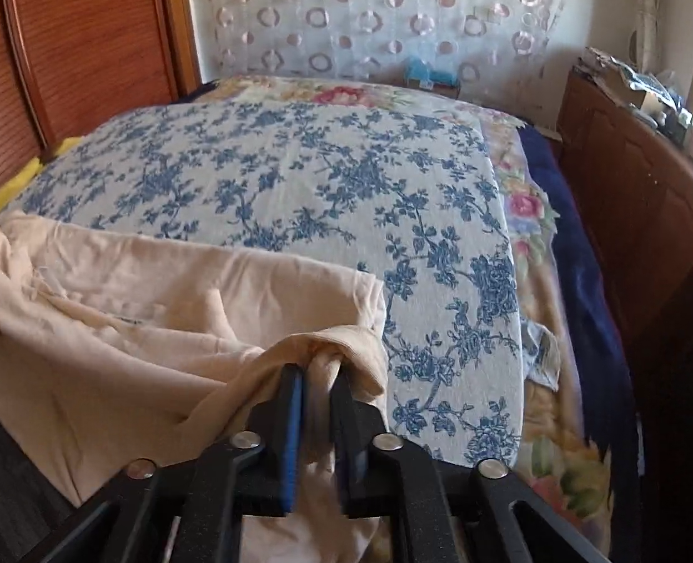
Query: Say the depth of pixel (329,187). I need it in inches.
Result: 13.0
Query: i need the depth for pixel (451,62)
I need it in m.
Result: 1.727
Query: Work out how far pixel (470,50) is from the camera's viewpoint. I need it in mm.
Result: 1631
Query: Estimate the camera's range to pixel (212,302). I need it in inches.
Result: 8.2
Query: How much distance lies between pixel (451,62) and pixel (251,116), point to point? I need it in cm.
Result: 185.9
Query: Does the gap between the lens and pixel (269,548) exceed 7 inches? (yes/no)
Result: no
